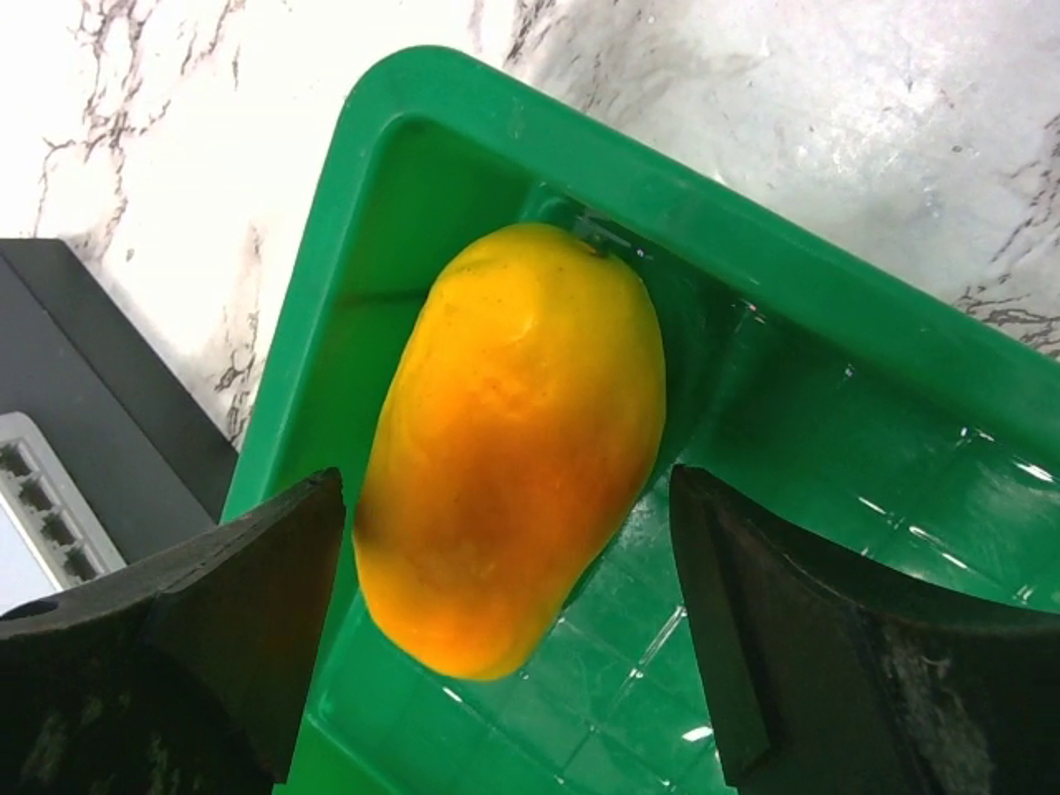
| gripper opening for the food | 6 centimetres |
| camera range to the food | 12 centimetres |
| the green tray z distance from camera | 15 centimetres |
